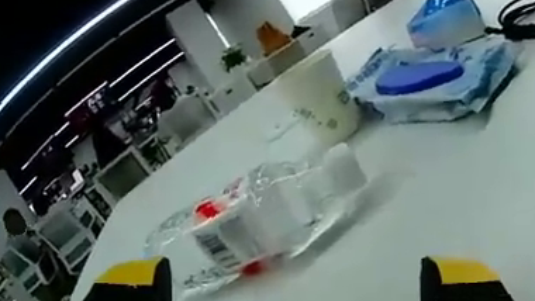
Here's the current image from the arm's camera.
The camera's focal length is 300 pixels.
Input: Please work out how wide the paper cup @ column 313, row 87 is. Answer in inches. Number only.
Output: 2.2
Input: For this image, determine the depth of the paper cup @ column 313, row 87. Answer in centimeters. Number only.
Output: 27.8
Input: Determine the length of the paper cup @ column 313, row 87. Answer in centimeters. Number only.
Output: 8.8
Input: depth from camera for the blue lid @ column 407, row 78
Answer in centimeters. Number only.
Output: 29.7
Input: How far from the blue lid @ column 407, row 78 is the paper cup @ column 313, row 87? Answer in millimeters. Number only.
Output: 102
